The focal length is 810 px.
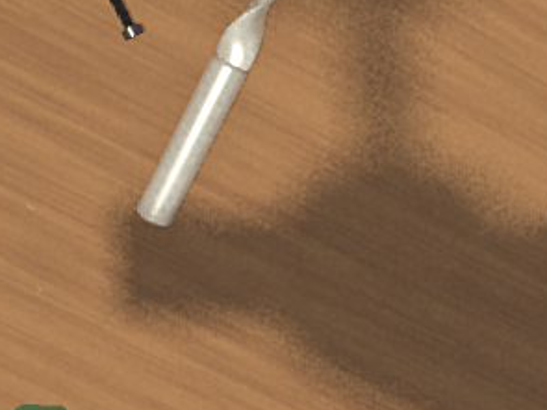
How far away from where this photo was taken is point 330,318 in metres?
0.271

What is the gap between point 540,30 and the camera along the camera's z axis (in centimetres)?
24.0

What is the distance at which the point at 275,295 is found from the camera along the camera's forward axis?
0.884ft

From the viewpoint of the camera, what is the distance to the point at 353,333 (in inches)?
10.71

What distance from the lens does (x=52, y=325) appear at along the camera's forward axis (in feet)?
0.908

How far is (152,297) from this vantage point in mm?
272

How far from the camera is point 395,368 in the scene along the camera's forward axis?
0.275 meters
